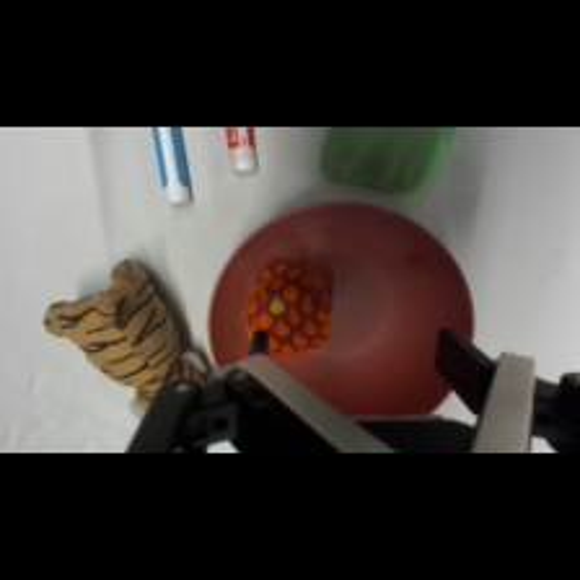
- what depth is the green block at (387, 156) at
- 7.8 inches
- Guess how far the striped tiger toy at (120, 330) is from the lens.
- 8.2 inches
- Distance from the green block at (387, 156) to the striped tiger toy at (120, 330)?
- 8.2 inches
- i need the depth for the spot at (223, 400)
- 4.0 inches
